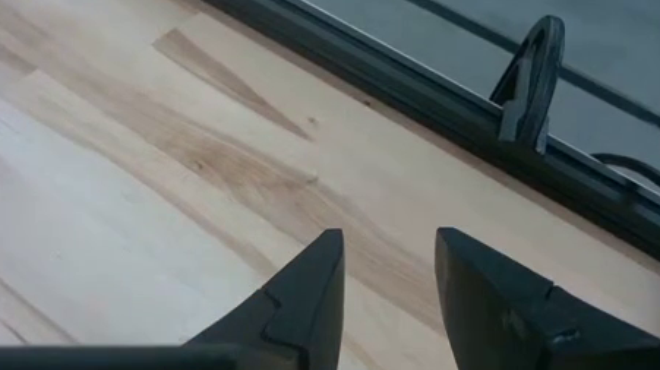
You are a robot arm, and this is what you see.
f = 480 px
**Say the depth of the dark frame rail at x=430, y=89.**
24.9 centimetres

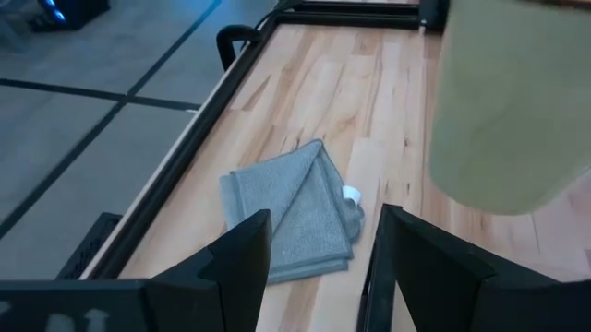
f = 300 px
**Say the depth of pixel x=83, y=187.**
152.6 centimetres

